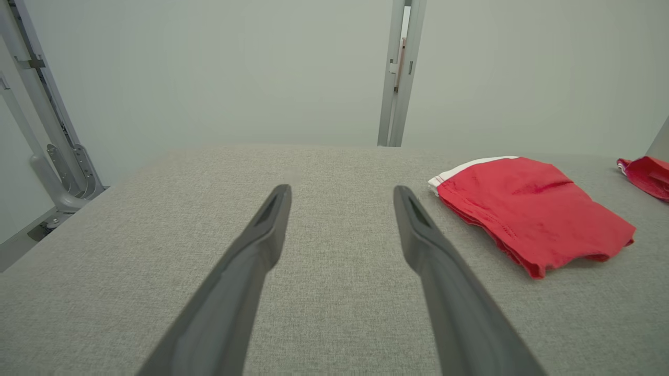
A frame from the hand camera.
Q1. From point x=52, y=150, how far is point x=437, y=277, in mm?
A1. Around 1195 mm.

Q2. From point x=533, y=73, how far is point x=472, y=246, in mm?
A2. Around 739 mm.

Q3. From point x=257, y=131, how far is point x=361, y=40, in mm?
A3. Around 413 mm.

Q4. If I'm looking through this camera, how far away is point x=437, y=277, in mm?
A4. Maybe 71 mm.

